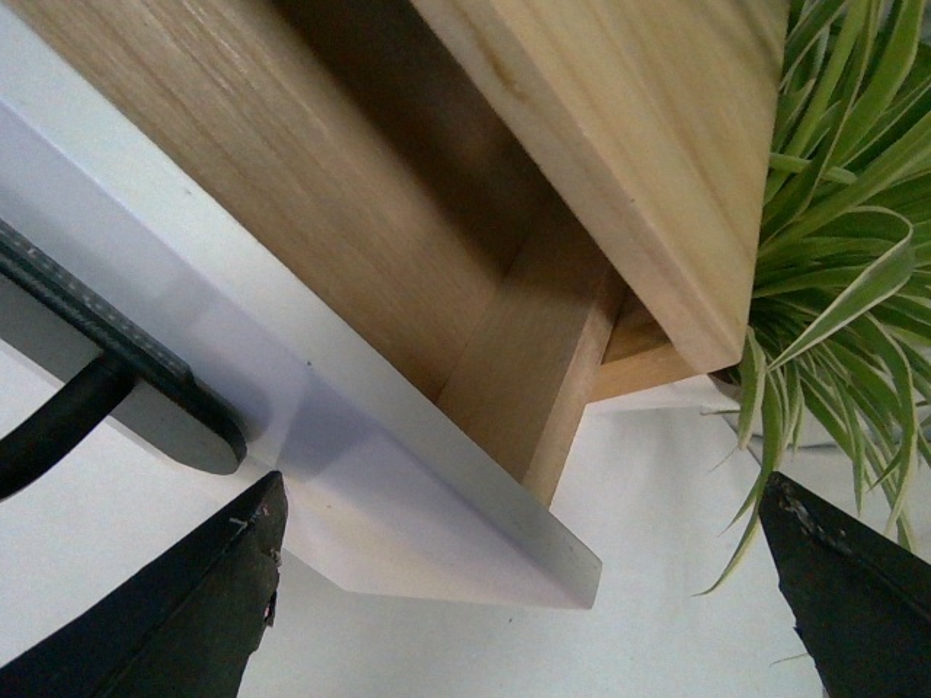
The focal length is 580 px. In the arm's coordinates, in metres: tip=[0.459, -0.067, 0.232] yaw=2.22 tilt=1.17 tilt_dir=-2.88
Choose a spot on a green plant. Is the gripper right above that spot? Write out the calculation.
Green plant: at (844, 234)
Spot straight below the gripper: (511, 485)
Error right in the picture ≈ 0.178 m
Error up in the picture ≈ 0.141 m
Picture right, in the arm's axes = (cos(yaw), sin(yaw)) = (cos(2.22), sin(2.22)) = (-0.605, 0.797)
Picture up, in the arm's axes = (-sin(yaw), cos(yaw)) = (-0.797, -0.605)
Move = error right × picture right + error up × picture up = 0.178 × (-0.605, 0.797) + 0.141 × (-0.797, -0.605) = (-0.220, 0.057) m
New position = tip + move = (0.459, -0.067) + (-0.220, 0.057) = (0.239, -0.010) m
Distance to move = √((-0.220)² + 0.057²) = 0.227 m
Lined up (within 0.02 m)? 0.227 ≥ 0.02, so no
